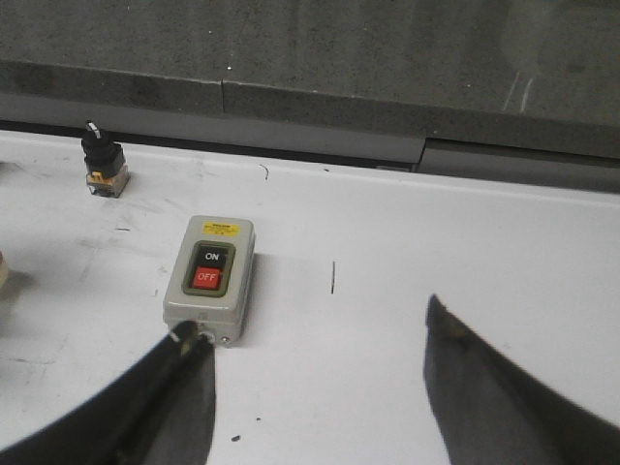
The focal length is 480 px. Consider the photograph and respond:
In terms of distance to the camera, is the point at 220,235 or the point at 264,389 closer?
the point at 264,389

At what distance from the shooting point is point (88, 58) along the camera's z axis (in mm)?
493

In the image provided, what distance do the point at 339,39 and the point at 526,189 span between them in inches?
11.05

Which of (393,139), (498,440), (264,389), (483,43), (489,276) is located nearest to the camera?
(498,440)

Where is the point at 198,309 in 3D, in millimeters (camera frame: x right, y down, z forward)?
(-80, 64, 349)

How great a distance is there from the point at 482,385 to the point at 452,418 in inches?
0.76

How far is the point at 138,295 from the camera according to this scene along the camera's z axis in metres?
0.41

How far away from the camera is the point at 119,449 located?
6.7 cm

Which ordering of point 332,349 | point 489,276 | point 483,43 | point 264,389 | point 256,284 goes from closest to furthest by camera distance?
point 264,389 < point 332,349 < point 256,284 < point 489,276 < point 483,43

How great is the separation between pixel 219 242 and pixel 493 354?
315 millimetres

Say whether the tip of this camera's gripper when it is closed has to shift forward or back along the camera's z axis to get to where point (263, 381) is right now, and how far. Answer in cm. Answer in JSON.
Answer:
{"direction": "forward", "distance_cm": 24.8}

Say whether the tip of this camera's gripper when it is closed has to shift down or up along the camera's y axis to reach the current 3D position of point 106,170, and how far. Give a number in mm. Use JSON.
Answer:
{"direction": "up", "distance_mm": 82}

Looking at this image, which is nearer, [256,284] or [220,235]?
[220,235]

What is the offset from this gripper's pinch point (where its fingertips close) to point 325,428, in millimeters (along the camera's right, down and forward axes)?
(10, 116, 227)

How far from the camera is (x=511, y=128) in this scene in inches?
19.47

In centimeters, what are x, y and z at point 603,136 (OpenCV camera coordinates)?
(30.2, -8.7, 49.2)

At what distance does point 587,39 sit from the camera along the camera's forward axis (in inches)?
25.09

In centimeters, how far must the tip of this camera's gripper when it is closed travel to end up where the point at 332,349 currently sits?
28.2

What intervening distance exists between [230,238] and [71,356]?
149 millimetres

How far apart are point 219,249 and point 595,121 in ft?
1.30

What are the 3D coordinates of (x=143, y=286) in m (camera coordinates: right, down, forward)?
(-0.142, 0.057, 0.417)

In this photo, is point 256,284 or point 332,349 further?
point 256,284

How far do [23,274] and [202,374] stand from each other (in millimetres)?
381

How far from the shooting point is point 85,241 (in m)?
0.45

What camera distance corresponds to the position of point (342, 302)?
422 millimetres

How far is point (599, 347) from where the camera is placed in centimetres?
41.0

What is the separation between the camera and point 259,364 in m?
0.37
